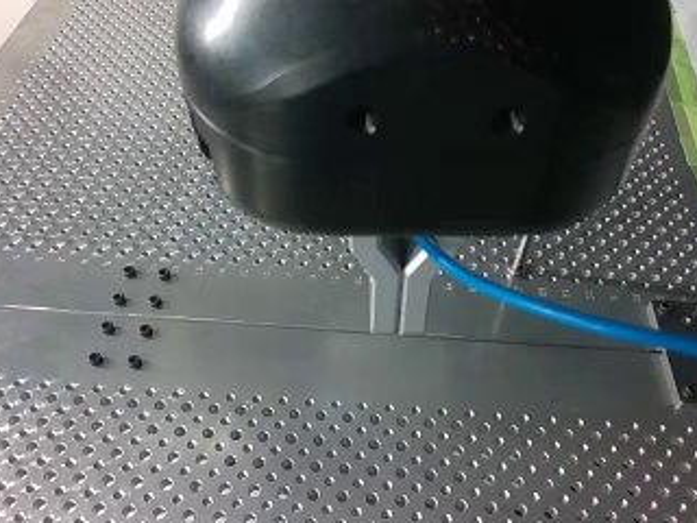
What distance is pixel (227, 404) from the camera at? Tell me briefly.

Pixel (227, 404) appears at a camera distance of 49.0 centimeters.

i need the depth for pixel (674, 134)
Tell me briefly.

Relative to the camera, pixel (674, 134) sits at a depth of 72.6 centimeters.

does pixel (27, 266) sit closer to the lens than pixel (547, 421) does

No

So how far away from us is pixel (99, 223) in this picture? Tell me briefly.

In camera coordinates, pixel (99, 223) has a depth of 61.7 centimeters.

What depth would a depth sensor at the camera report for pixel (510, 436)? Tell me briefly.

From where the picture was taken, pixel (510, 436) is about 47.6 centimeters away.

